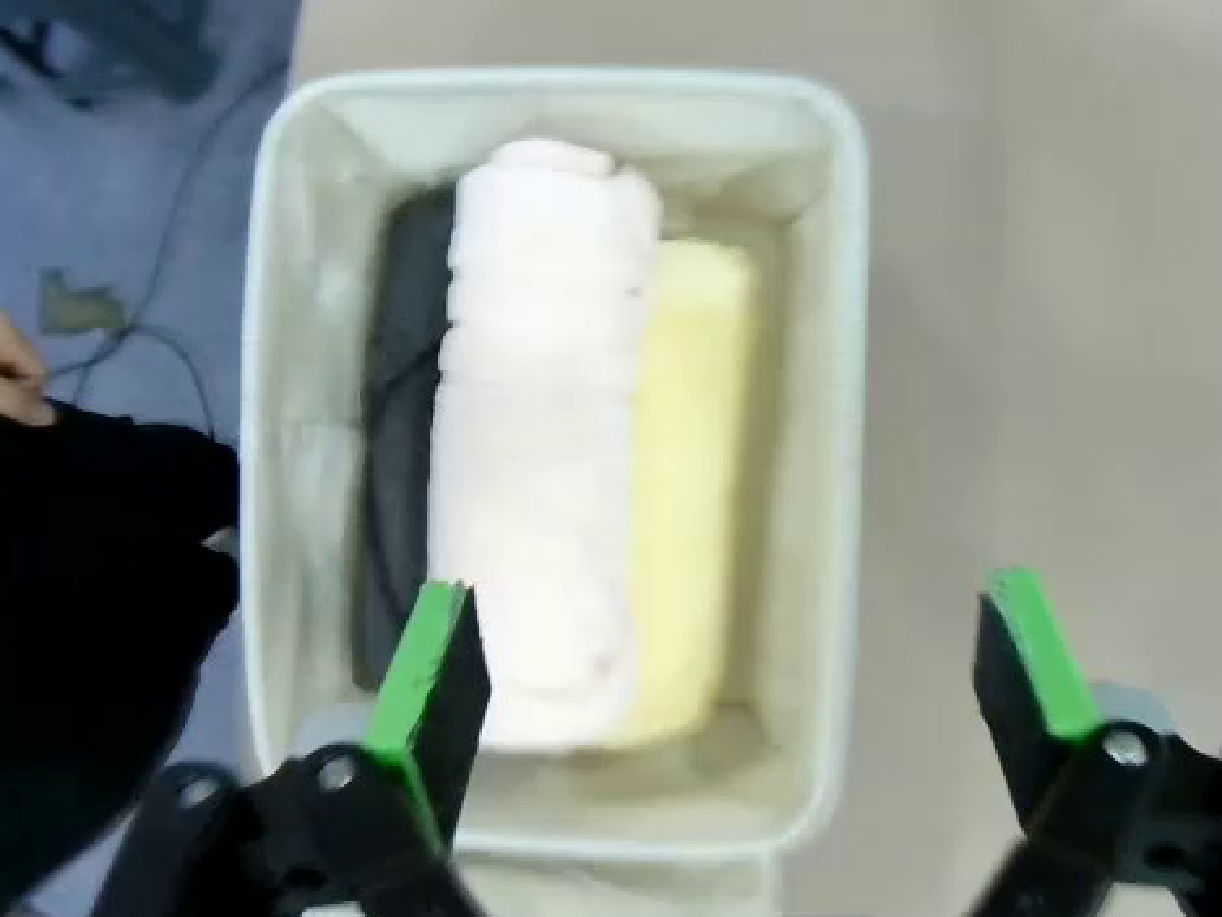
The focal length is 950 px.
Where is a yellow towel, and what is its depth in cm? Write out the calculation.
Position in the image: (691, 457)
Edges: (664, 740), (711, 242)
Apparent size = √((711 - 664)² + (740 - 242)²) = 500 px
Physical size ≈ 21.1 cm
Depth = focal length · physical size / apparent size = 950 · 21.1 / 500 = 40.1 cm
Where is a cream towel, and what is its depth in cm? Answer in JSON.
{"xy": [543, 436], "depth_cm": 31.3}
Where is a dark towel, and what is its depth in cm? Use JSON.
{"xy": [399, 407], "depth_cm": 36.1}
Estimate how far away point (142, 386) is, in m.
1.264
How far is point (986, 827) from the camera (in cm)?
42.7
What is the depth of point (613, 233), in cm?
33.4
